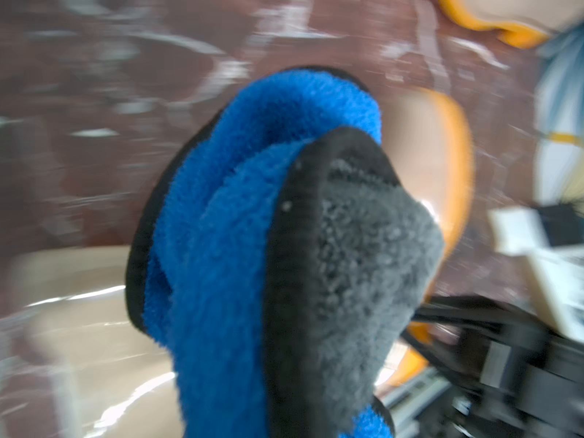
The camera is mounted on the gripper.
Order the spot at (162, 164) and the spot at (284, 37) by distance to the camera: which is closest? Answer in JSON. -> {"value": "spot at (162, 164)"}
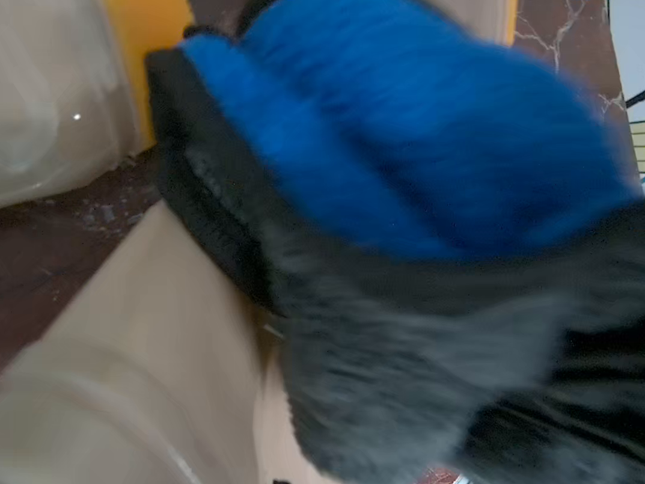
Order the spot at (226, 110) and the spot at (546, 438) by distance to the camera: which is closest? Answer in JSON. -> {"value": "spot at (226, 110)"}
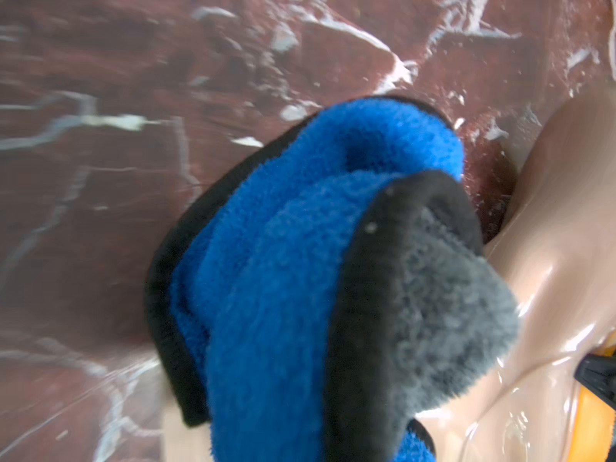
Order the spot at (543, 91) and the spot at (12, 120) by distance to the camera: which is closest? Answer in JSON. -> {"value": "spot at (12, 120)"}
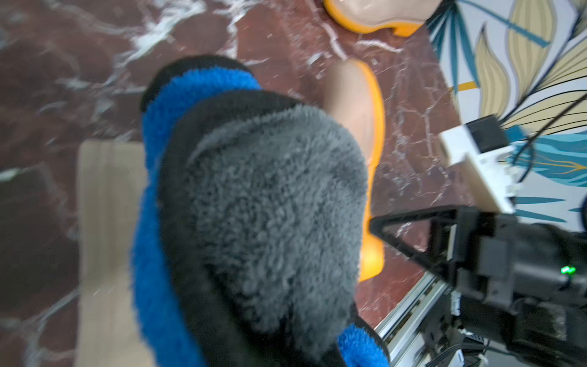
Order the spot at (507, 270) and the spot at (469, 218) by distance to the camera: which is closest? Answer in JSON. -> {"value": "spot at (507, 270)"}
